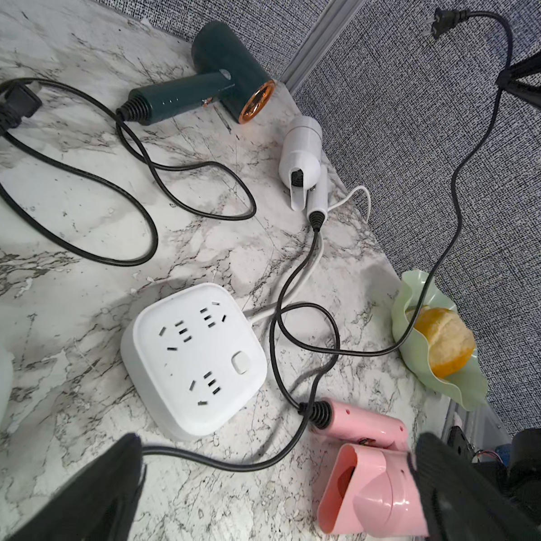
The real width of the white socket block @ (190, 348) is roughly 97 mm.
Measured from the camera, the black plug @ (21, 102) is 227 mm away.
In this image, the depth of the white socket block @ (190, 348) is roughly 219 mm.
